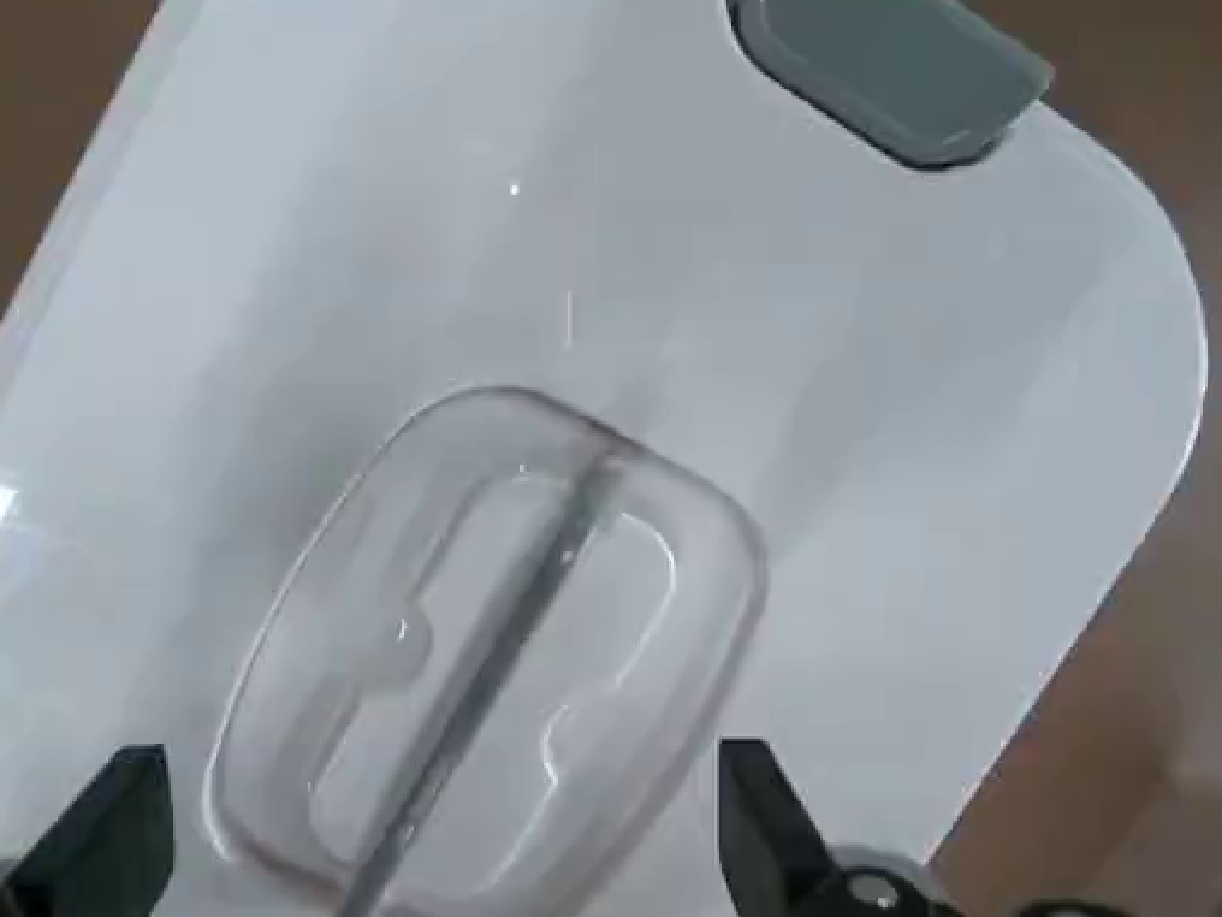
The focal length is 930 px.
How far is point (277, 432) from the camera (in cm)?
18.0
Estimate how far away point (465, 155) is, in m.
0.172
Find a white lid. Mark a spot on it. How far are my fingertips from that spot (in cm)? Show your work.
Where the fingertips would meet: pixel (452, 747), depth ~ 15.6 cm
White lid: pixel (862, 393), depth ~ 19.1 cm
Ahead = object depth - fingertip depth = 19.1 - 15.6 = 3.5 cm
Right of the fingertips ~ 8.2 cm
Down from the fingertips ~ -6.0 cm
Total distance = sqrt(ahead**2 + right**2 + down**2) = sqrt(3.5**2 + 8.2**2 + (-6.0)**2) = 10.7 cm
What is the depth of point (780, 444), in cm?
19.1
